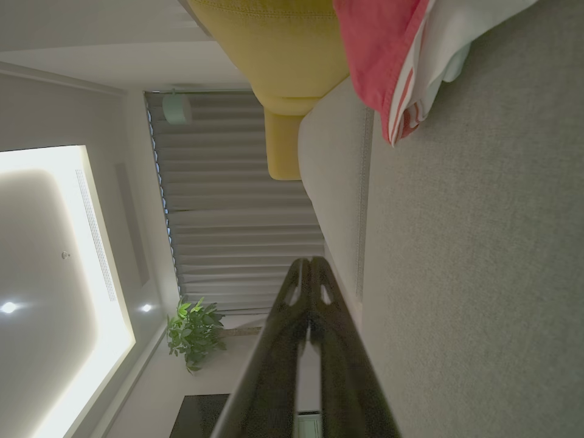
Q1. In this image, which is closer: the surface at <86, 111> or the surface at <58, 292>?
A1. the surface at <58, 292>

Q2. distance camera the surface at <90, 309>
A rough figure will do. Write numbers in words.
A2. two hundred sixty-six centimetres

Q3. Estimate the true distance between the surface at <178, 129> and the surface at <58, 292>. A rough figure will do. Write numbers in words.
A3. two hundred twenty-two centimetres

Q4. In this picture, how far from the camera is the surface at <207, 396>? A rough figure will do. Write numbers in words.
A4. two hundred ninety-four centimetres

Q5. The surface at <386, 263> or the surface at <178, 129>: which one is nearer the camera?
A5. the surface at <386, 263>

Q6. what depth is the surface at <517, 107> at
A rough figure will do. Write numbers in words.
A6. fourteen centimetres

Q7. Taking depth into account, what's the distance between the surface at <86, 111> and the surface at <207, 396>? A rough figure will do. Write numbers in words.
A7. three hundred five centimetres

